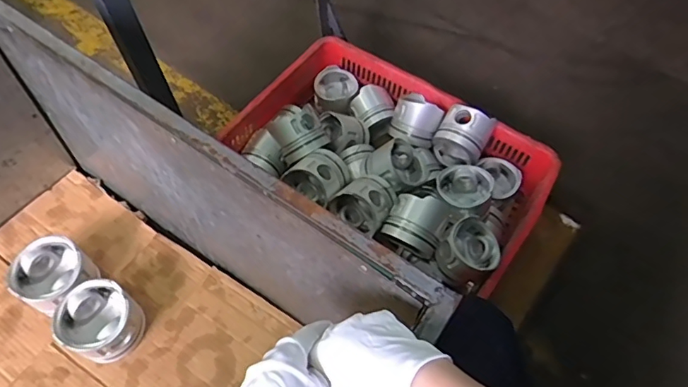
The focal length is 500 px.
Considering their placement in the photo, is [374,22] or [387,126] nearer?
[387,126]

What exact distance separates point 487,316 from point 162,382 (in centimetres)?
49.2

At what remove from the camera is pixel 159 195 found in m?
0.780

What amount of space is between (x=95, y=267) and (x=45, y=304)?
0.090 metres

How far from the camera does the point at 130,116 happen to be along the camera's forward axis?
23.50 inches

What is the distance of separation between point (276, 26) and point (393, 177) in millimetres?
910

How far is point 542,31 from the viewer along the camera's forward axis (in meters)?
1.668

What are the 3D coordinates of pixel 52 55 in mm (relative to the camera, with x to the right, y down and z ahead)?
(-353, -167, 609)

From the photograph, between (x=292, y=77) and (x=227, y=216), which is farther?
(x=292, y=77)

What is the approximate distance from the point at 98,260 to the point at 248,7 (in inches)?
43.27

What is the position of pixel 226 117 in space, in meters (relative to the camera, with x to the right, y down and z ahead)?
(-0.344, -0.222, 1.473)

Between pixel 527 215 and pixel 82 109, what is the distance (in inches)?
31.80

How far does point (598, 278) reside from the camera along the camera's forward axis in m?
1.281

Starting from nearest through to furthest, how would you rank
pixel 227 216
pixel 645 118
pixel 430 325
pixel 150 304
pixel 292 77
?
pixel 430 325 < pixel 227 216 < pixel 150 304 < pixel 292 77 < pixel 645 118

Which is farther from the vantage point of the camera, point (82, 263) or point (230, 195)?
point (82, 263)

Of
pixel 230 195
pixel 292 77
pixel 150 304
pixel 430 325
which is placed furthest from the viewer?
pixel 292 77

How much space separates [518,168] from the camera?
1101mm

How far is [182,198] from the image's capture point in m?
0.709

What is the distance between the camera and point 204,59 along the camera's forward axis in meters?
1.649

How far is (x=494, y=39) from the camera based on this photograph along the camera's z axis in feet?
5.590

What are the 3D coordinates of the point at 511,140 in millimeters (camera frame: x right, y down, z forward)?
(362, -113, 1084)

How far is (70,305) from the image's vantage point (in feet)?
2.438

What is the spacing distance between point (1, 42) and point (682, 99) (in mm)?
1741
